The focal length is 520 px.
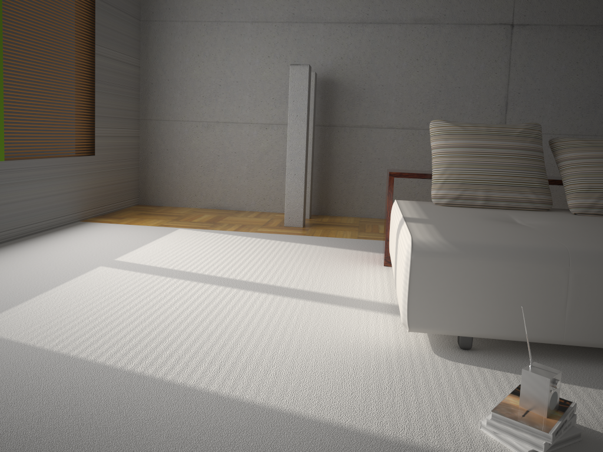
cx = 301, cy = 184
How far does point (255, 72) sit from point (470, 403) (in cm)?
507

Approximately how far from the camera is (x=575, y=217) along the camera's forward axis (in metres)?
3.22

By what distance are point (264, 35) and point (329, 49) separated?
31.8 inches

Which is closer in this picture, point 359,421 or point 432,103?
point 359,421

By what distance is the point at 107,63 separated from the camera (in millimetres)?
5723

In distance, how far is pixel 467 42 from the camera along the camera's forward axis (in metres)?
6.00

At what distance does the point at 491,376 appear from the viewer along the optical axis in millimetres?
2140

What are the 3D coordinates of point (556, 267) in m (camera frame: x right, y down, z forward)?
(1.10, 0.36, 2.23)

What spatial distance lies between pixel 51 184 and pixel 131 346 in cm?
305

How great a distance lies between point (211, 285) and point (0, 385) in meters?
1.47

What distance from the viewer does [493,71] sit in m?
5.99

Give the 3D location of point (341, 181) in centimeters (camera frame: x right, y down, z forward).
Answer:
(49, -3, 632)

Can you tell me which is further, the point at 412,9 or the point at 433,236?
the point at 412,9

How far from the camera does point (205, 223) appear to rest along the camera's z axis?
5.50 meters

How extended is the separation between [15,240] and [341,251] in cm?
272

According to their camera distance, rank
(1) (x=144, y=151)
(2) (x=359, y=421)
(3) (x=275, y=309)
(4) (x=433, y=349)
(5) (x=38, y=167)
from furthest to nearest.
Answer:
1. (1) (x=144, y=151)
2. (5) (x=38, y=167)
3. (3) (x=275, y=309)
4. (4) (x=433, y=349)
5. (2) (x=359, y=421)

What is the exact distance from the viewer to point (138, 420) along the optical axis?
1.72m

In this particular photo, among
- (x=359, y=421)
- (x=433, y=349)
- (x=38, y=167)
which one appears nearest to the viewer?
(x=359, y=421)

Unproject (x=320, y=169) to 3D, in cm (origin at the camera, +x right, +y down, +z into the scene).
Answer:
(23, -18, 635)

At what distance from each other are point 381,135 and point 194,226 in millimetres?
2459

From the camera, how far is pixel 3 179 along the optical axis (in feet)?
13.7

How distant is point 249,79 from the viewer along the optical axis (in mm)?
6361

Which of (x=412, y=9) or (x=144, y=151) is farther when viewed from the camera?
(x=144, y=151)
